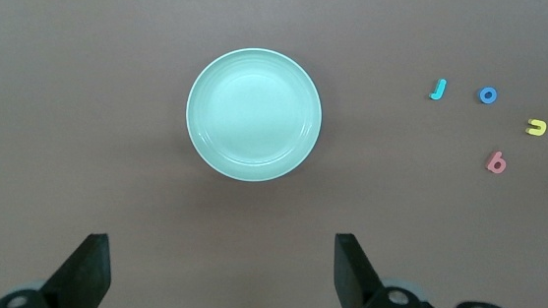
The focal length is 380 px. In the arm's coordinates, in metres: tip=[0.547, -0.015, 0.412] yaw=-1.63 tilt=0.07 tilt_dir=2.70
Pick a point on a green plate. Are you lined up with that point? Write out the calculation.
Green plate: at (254, 102)
Spot straight below the gripper: (247, 96)
Gap right in the image: about 0.010 m
Gap up in the image: about -0.009 m
Image right, in the arm's axes = (cos(yaw), sin(yaw)) = (cos(-1.63), sin(-1.63)) = (-0.059, -0.998)
Image up, in the arm's axes = (-sin(yaw), cos(yaw)) = (0.998, -0.059)
Move = gap right * image right + gap up * image up = 0.010 * (-0.059, -0.998) + (-0.009) * (0.998, -0.059) = (-0.010, -0.009) m
New position = tip + move = (0.547, -0.015) + (-0.010, -0.009) = (0.537, -0.024) m
Distance to move = sqrt((-0.010)^2 + (-0.009)^2) = 0.013 m
Lined up (within 0.02 m)? 0.013 < 0.02, so yes
